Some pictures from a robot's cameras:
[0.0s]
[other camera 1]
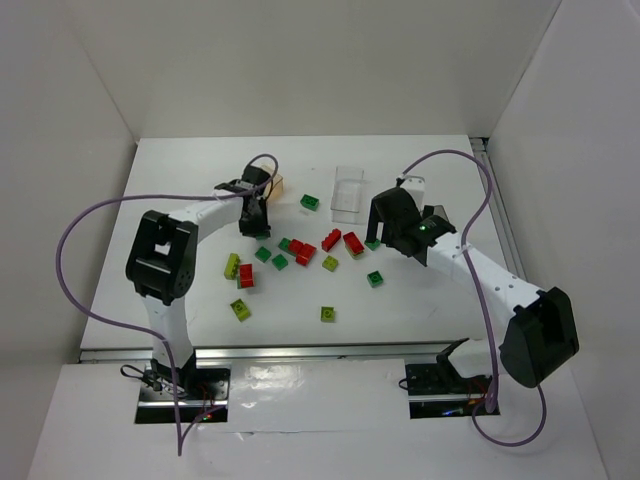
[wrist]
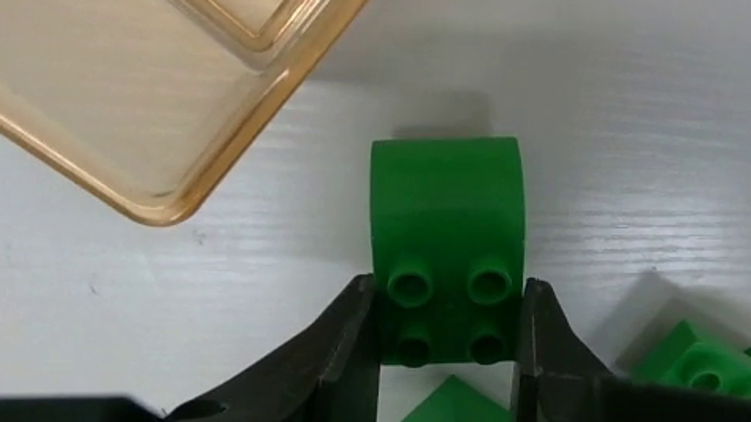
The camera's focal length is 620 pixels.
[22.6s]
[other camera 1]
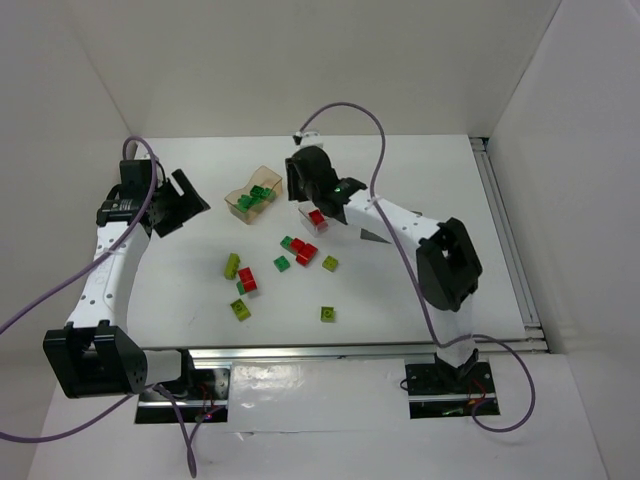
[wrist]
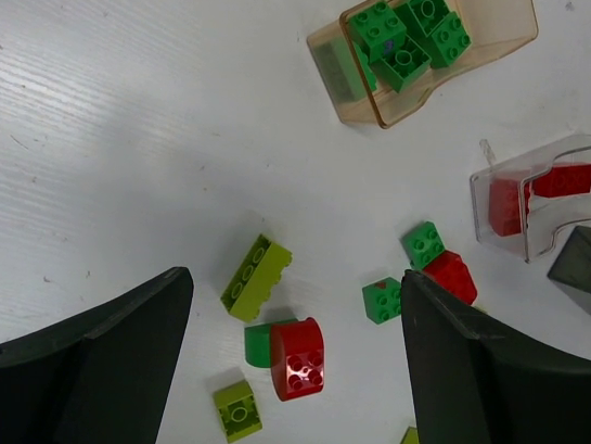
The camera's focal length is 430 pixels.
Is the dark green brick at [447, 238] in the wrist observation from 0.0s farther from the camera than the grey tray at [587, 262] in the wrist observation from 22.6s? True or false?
false
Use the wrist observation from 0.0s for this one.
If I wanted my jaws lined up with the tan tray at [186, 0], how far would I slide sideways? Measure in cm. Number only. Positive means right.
-5.1
